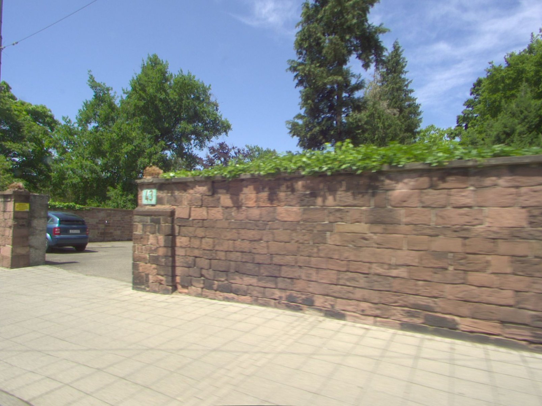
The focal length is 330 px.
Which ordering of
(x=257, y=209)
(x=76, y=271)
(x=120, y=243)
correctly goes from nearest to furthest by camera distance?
1. (x=257, y=209)
2. (x=76, y=271)
3. (x=120, y=243)

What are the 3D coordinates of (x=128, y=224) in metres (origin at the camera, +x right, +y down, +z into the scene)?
(-8.89, 1.26, 20.22)

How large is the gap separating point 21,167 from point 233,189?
30108mm

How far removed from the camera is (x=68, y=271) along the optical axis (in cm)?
826

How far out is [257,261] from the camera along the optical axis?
515cm

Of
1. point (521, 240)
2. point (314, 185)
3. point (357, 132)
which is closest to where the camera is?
point (521, 240)

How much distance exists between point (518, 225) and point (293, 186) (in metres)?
2.66

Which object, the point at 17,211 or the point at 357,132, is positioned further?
the point at 357,132

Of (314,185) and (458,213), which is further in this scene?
(314,185)

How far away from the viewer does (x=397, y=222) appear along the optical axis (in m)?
4.23

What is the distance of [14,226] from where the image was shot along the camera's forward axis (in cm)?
834

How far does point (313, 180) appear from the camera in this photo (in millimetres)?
4784

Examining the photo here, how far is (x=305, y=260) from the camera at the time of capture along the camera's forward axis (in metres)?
4.79

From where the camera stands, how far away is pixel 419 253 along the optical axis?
13.5ft

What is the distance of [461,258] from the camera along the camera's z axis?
153 inches

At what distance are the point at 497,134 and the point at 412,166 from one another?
1585 cm

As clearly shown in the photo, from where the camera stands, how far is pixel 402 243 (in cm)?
421

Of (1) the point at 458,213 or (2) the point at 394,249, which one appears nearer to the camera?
(1) the point at 458,213

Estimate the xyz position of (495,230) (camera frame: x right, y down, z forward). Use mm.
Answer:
(2444, 294, 3762)

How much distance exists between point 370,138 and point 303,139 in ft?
35.1

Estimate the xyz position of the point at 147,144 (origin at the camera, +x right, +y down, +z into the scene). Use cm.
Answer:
(-1076, -492, 2849)

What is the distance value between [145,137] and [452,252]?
3479cm

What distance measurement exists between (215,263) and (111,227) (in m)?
16.0
